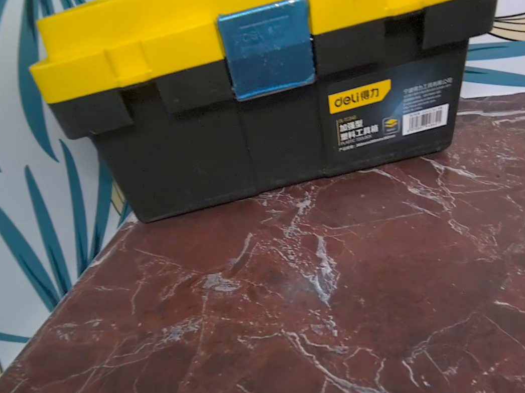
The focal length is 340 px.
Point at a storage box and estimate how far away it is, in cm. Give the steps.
Position in the image: (264, 72)
Opposite edges: (64, 130), (493, 13)
Apparent span = √((493 - 64)² + (130 - 13)²) = 445 px
Physical span ≈ 34.3 cm
Depth = focal length × physical span / apparent span = 340 × 34.3 / 445 = 26.2 cm
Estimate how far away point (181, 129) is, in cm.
28.7
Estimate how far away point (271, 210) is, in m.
0.32
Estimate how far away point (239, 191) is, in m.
0.34
